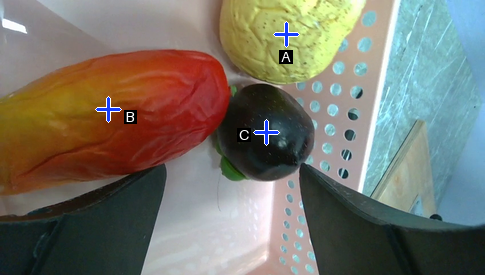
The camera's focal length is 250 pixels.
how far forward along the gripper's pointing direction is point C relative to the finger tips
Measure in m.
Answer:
roughly 0.013 m
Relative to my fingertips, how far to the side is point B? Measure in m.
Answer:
left 0.046 m
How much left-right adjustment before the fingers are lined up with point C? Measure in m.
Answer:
right 0.020 m
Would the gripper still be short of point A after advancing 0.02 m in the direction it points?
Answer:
yes
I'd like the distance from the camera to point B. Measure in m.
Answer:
roughly 0.097 m
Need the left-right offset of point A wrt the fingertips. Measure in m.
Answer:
right 0.027 m
